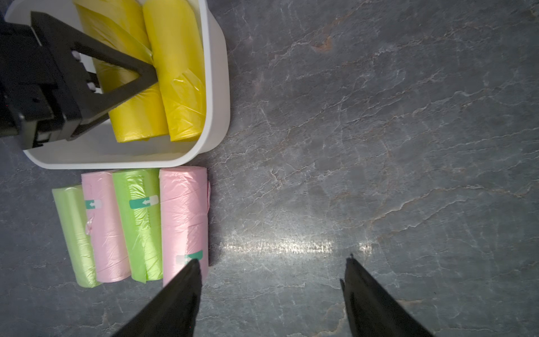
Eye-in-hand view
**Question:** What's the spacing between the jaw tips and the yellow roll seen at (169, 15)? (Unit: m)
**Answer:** Approximately 0.216 metres.

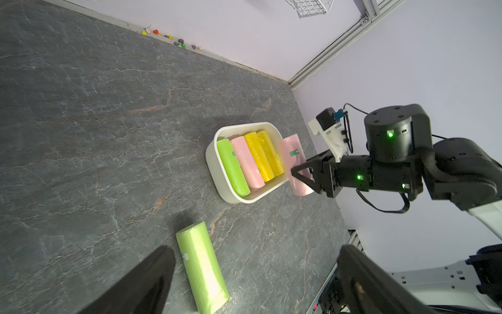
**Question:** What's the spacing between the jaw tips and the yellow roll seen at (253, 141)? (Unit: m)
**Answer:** Approximately 0.358 metres.

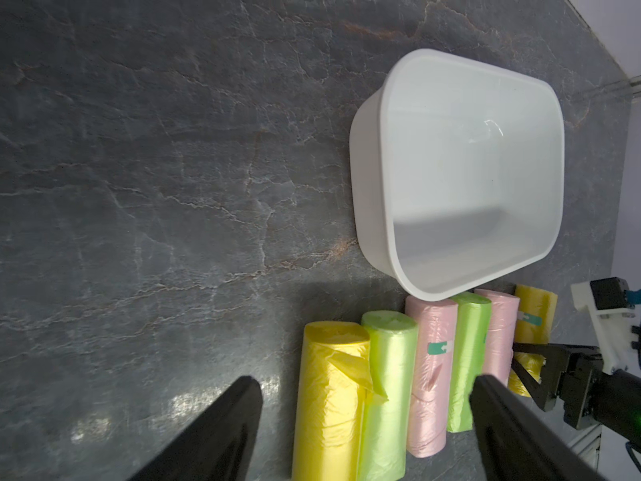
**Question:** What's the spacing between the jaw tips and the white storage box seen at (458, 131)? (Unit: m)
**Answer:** Approximately 0.274 metres.

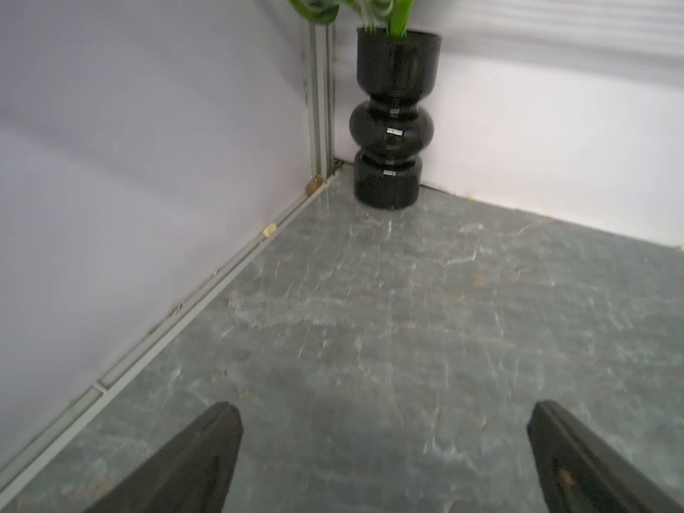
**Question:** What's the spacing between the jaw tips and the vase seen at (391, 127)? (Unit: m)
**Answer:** Approximately 0.304 metres.

